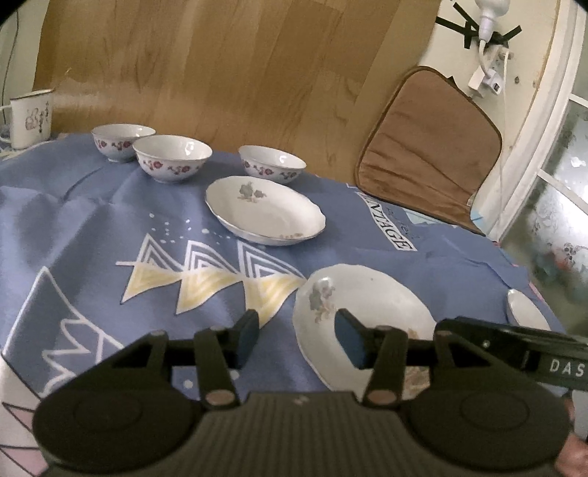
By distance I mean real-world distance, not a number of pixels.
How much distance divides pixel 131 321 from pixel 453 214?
2.159 ft

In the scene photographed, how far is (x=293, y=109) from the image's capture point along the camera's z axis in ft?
1.45

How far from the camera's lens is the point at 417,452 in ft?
0.13

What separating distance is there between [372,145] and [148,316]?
49.2 cm

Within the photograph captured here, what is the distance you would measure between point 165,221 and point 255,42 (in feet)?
1.17

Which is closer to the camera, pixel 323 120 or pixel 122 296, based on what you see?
pixel 122 296

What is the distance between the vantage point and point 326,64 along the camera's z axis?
39.8 cm

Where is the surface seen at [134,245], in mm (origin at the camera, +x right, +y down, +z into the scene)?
(-123, -3, 172)

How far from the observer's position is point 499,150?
547 millimetres

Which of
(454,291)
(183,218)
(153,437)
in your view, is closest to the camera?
(153,437)

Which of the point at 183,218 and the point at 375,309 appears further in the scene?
the point at 183,218

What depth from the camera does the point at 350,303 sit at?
0.17m

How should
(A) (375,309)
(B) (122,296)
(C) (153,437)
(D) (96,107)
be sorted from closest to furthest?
1. (C) (153,437)
2. (B) (122,296)
3. (A) (375,309)
4. (D) (96,107)

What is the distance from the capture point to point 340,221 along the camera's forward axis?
12.62 inches

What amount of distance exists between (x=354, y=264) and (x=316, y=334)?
0.11 m

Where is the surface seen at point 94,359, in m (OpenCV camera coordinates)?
(-0.109, 0.057, 0.103)

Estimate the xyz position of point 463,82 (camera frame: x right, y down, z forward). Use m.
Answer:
(0.355, -0.370, 0.436)

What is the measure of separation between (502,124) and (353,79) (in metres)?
0.44

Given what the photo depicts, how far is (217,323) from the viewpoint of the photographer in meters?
0.15

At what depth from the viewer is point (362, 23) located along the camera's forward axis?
34.8 centimetres

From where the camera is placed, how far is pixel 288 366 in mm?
141

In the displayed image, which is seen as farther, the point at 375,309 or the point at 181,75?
the point at 181,75

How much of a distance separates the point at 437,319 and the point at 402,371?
18.8 cm
